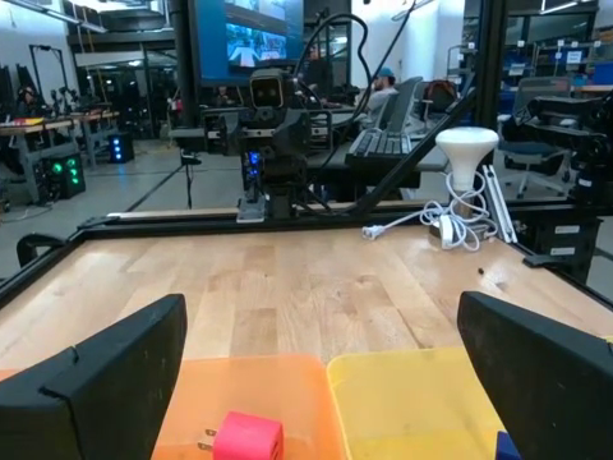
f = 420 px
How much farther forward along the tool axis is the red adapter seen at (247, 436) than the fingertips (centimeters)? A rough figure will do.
Approximately 11 cm.
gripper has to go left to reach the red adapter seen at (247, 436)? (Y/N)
Y
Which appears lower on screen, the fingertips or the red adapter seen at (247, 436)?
The red adapter seen at (247, 436).
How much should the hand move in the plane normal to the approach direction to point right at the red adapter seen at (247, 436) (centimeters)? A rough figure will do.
Left 3 cm and down 16 cm.
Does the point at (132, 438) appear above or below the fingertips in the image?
Below.
